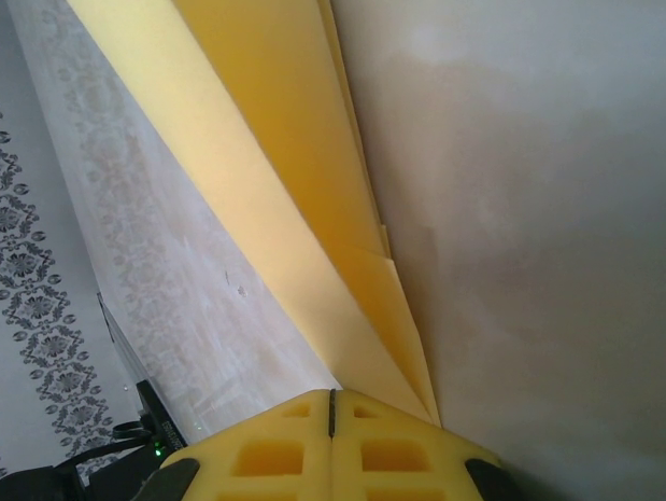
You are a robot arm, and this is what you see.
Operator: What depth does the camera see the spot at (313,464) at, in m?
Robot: Roughly 0.062 m.
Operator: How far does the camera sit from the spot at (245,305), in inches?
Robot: Roughly 5.1 in.
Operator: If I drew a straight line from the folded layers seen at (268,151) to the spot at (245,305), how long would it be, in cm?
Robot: Roughly 7.6 cm.
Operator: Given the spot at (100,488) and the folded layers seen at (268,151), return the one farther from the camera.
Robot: The spot at (100,488).
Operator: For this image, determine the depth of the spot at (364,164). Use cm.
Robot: Roughly 6.5 cm.
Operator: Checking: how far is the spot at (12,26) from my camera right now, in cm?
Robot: Roughly 43.8 cm.
